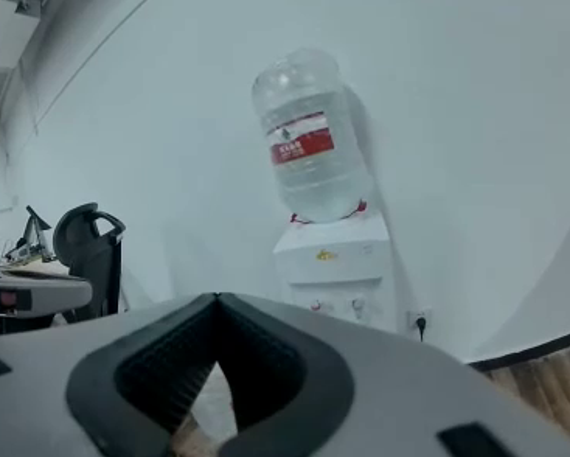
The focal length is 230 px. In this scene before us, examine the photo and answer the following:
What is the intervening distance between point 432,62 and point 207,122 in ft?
2.699

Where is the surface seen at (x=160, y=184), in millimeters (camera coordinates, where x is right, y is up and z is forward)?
(-585, 195, 996)

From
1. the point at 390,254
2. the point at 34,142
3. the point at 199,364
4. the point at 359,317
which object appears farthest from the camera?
the point at 34,142

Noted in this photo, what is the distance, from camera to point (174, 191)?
3.239 ft

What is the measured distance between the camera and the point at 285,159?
1.954 feet

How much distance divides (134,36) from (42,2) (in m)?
1.187

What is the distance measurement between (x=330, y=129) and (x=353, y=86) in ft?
0.876

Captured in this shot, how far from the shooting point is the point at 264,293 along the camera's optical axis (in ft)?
3.389

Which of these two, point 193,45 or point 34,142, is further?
point 34,142

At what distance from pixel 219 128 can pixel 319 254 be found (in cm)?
60.2

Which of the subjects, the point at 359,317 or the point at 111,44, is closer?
the point at 359,317

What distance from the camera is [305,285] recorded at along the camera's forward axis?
649mm

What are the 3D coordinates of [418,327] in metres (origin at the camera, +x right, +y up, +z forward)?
(0.509, -0.381, 0.880)

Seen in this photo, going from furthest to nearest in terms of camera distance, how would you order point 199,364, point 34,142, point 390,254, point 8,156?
point 8,156 > point 34,142 > point 390,254 > point 199,364

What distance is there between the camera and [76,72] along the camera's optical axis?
90.5 centimetres

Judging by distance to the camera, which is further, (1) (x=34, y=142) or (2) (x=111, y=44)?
(1) (x=34, y=142)

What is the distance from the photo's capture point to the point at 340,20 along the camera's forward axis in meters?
0.594

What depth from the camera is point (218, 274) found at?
107.3cm

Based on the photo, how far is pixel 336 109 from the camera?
21.66 inches

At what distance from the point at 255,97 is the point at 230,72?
285 mm

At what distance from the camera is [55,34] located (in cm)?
84.3

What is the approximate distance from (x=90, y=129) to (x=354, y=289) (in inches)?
62.00

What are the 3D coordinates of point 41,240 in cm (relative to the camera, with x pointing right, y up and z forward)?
(-234.5, -26.8, 158.3)
